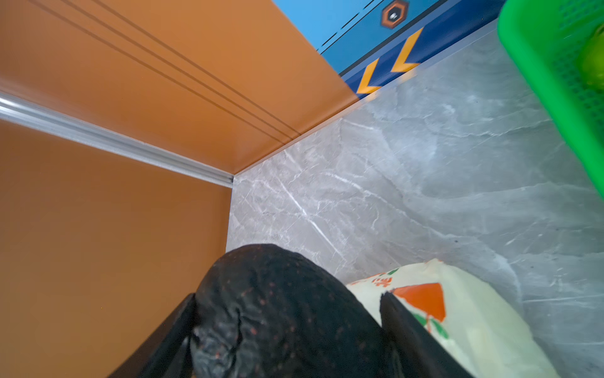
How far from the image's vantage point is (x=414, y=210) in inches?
14.23

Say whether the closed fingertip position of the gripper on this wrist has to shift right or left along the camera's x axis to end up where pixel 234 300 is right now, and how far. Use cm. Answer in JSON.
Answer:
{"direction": "left", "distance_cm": 1.9}

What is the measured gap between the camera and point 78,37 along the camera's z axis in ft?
1.300

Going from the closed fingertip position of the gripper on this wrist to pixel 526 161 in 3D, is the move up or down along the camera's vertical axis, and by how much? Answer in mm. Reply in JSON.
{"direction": "up", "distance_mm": 77}

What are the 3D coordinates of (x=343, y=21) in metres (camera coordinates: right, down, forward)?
(0.086, -0.267, 0.374)

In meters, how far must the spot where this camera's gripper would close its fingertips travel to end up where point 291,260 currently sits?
0.026

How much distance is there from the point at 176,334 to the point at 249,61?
18.63 inches

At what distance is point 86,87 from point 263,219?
0.527m

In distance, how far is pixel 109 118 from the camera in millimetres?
591

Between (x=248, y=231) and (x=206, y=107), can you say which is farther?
(x=248, y=231)

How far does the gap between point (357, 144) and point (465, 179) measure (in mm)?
212

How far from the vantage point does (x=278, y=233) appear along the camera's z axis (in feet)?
1.937

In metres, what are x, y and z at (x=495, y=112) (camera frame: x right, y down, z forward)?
(0.302, -0.099, 0.317)

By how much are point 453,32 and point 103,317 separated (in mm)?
1003

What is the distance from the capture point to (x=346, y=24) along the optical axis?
379 millimetres

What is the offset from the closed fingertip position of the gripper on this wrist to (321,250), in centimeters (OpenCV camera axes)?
(6.0, 9.1, 38.0)

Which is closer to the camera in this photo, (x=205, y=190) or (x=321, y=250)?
(x=321, y=250)

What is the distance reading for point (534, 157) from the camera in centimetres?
27.7

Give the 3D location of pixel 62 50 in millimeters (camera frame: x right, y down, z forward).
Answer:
(-459, -245, 417)

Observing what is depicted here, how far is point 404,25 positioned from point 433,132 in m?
0.187

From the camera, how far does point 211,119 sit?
1.975ft

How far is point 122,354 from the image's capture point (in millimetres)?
561

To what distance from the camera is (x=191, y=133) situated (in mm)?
656

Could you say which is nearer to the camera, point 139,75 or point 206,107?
point 139,75

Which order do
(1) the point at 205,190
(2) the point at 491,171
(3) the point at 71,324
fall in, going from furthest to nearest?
(1) the point at 205,190 → (3) the point at 71,324 → (2) the point at 491,171

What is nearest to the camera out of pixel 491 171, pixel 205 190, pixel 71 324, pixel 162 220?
pixel 491 171

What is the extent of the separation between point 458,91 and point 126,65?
64.8 cm
